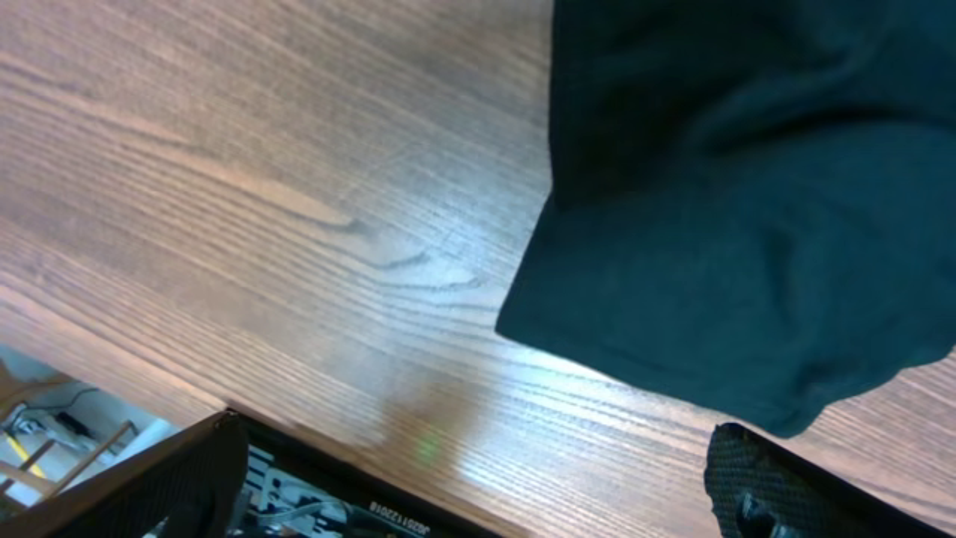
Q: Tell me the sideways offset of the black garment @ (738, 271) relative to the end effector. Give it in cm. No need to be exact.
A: About 11 cm to the right, I think.
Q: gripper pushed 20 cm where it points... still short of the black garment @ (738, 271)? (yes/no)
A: No
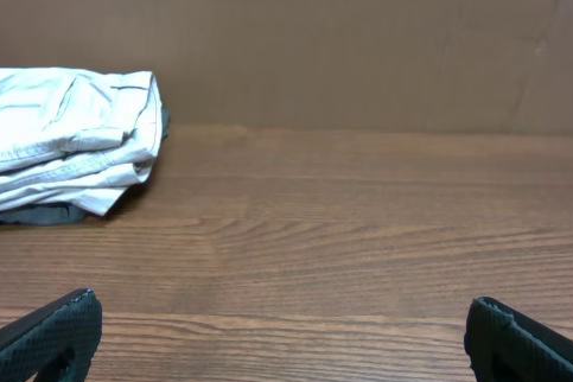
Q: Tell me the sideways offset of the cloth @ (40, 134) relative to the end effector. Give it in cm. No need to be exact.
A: About 25 cm to the left, I think.
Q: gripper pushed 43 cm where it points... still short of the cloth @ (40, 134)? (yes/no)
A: No
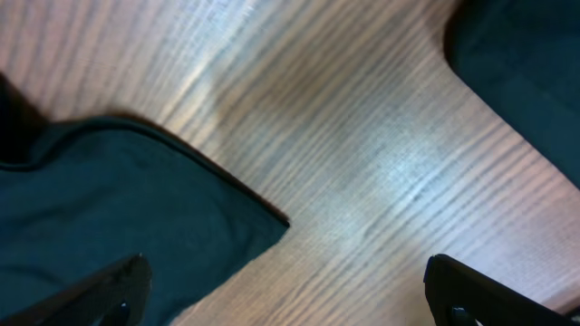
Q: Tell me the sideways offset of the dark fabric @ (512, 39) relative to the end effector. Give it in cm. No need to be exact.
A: About 12 cm to the right, I think.
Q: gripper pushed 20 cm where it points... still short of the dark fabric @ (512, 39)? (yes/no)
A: No
